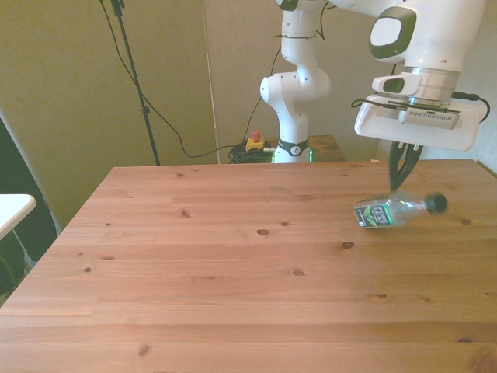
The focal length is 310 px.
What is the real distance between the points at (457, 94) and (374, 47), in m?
0.163
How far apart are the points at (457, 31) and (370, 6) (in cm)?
28.2
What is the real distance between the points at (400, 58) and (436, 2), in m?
0.100
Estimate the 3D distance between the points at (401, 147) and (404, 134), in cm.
2.5
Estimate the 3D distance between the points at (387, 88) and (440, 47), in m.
0.091
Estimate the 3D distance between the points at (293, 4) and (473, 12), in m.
0.481
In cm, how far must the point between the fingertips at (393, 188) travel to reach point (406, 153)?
7.3
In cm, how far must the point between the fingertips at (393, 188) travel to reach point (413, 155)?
7.4
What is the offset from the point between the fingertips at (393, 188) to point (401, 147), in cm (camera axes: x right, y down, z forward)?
-0.3, -7.5, -4.0
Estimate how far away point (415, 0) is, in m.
0.503
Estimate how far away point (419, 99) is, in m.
0.508
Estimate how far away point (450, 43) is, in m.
0.461
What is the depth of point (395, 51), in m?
0.527
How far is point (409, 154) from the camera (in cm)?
55.8
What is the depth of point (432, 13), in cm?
46.5
